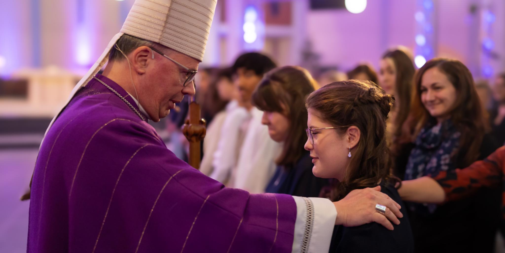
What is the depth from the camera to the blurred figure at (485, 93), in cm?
541.4
